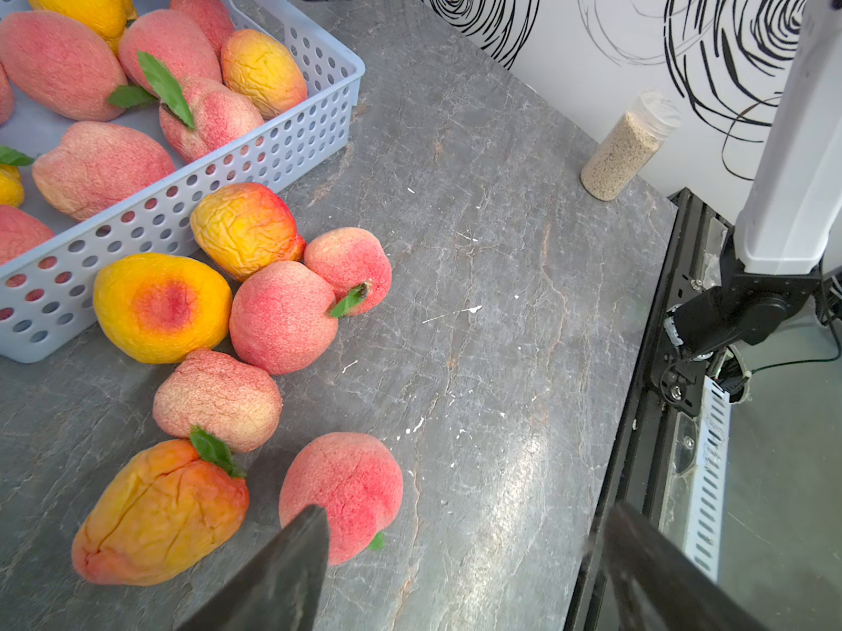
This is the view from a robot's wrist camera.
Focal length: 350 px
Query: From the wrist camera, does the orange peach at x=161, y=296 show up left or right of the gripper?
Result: Left
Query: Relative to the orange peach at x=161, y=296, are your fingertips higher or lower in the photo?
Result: Lower
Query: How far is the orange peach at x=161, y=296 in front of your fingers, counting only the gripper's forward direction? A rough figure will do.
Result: 13 centimeters
